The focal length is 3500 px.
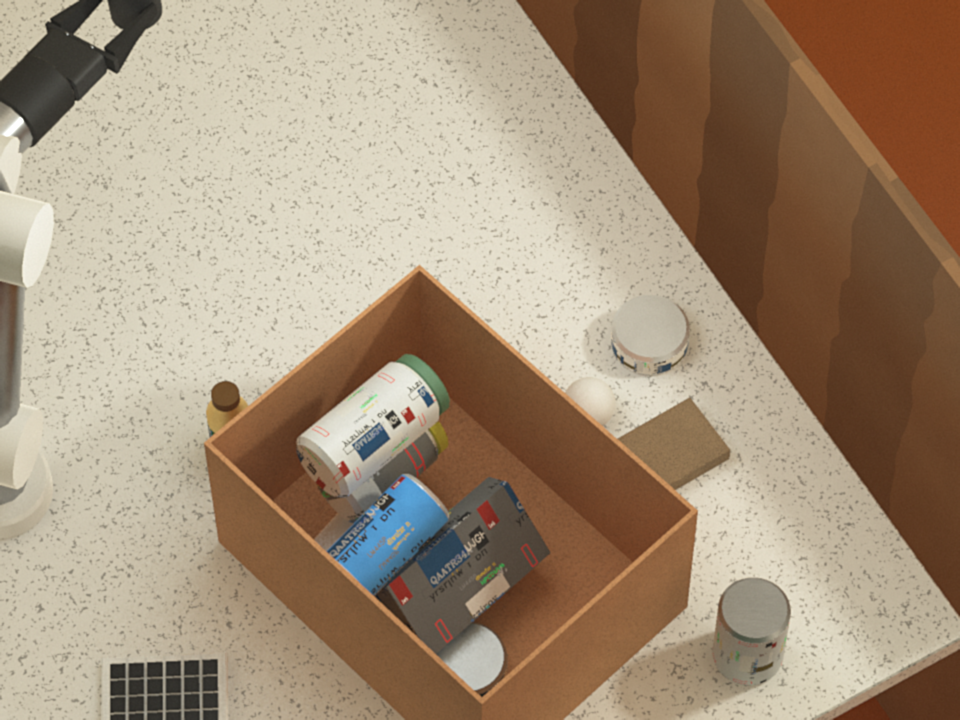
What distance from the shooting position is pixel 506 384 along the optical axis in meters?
3.639

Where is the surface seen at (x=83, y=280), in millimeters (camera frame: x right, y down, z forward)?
(-438, -88, 3869)

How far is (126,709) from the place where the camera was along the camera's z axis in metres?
3.597

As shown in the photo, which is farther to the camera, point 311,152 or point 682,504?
point 311,152

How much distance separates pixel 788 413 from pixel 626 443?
18.5 cm

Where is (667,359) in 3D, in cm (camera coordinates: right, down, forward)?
(20.2, -0.1, 378.2)

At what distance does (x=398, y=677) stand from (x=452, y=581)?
0.392 feet

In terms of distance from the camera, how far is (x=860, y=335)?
3871 mm

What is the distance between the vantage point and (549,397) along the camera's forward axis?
11.716 feet

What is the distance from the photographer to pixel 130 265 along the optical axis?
3879mm

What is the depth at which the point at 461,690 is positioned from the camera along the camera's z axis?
133.69 inches

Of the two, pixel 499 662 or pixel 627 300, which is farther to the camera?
pixel 627 300

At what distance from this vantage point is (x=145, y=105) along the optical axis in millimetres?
3985

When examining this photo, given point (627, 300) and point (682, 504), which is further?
point (627, 300)

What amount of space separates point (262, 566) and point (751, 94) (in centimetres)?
75.3

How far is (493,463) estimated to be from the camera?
375.1cm

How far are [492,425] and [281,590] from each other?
0.969 feet
